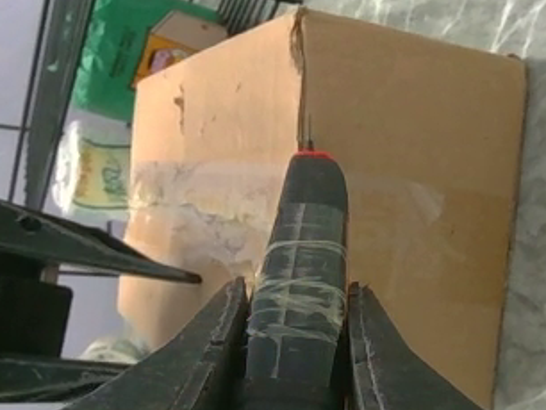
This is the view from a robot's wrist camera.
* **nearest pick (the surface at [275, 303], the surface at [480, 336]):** The surface at [275, 303]
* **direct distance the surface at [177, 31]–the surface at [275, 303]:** 19.2 inches
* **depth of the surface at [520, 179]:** 11.3 inches
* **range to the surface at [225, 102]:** 12.2 inches
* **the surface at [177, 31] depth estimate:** 22.7 inches
